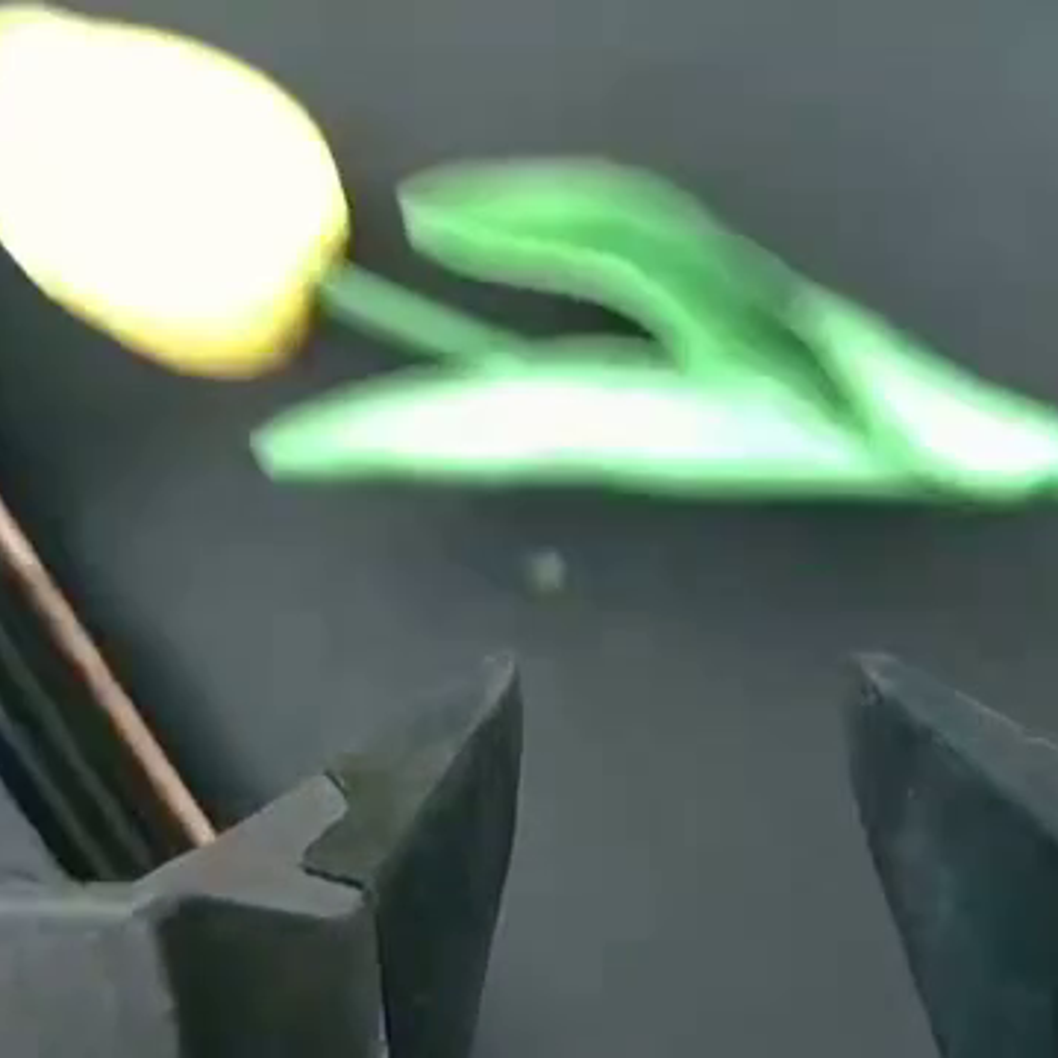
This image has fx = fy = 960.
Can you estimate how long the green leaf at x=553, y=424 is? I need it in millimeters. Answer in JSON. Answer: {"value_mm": 87}
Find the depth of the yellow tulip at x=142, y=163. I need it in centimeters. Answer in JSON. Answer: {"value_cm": 11.9}
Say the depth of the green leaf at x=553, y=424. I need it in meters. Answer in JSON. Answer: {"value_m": 0.137}
